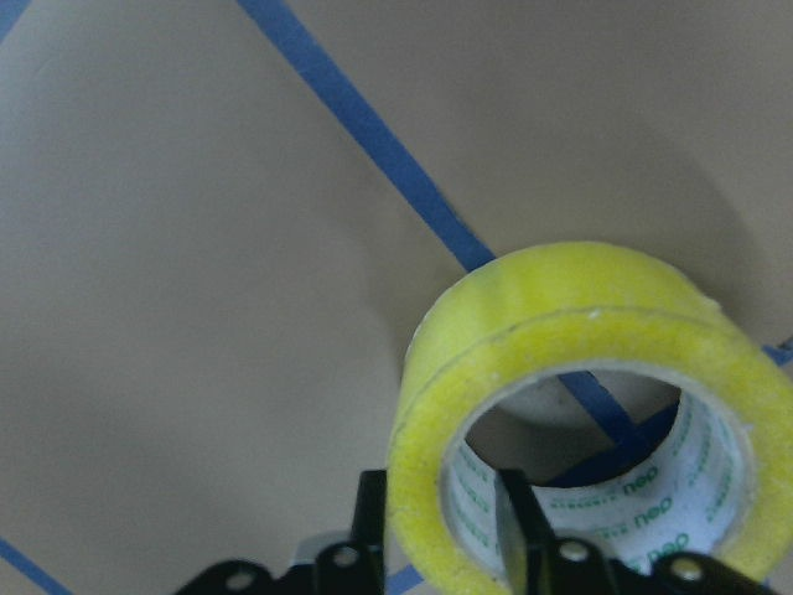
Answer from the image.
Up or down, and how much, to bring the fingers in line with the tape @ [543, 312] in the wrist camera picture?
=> 5.8 centimetres up in the tool frame.
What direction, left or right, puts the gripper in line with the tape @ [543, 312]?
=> Hmm, right.
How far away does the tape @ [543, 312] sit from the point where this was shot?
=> That's 13.3 centimetres.
